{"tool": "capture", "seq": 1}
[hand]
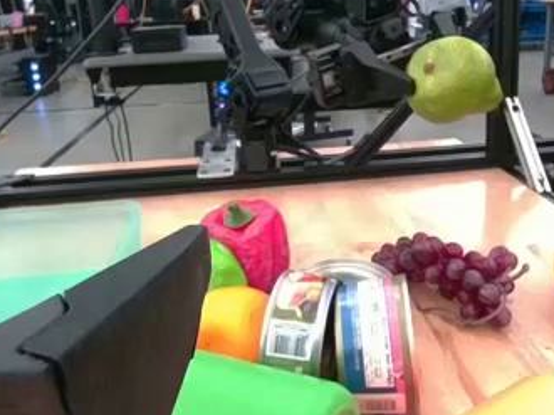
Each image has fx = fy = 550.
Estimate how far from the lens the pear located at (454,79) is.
17.8 in
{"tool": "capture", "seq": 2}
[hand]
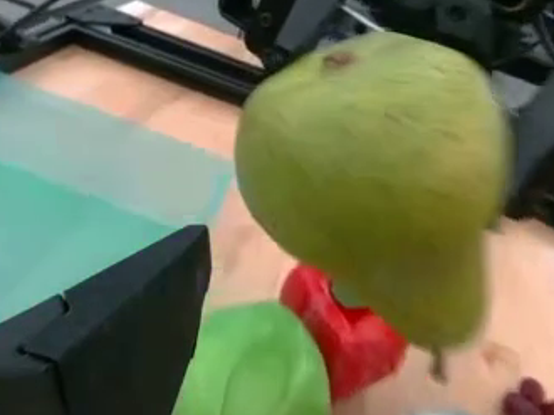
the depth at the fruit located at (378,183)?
4.9 in
